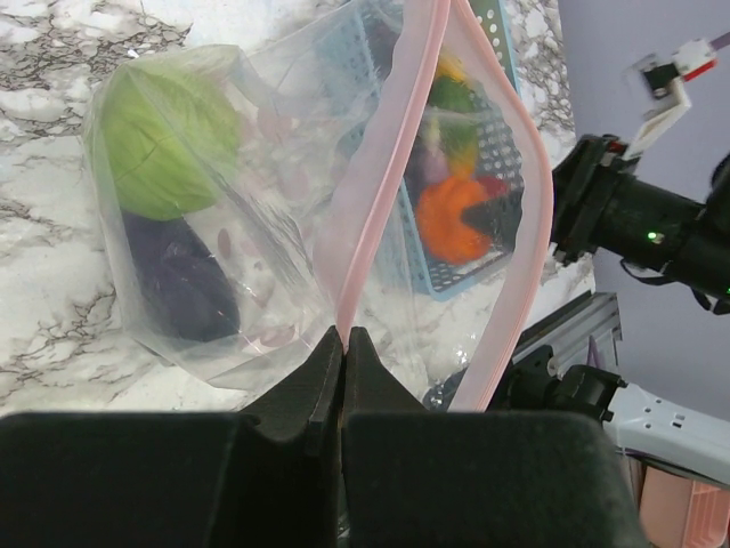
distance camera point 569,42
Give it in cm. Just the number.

72.0

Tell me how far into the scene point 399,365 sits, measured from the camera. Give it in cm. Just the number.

52.5

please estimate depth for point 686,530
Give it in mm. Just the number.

861

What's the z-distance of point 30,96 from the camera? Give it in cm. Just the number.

31.3

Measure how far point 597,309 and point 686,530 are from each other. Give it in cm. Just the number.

48.7

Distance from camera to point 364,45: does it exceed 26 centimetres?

yes

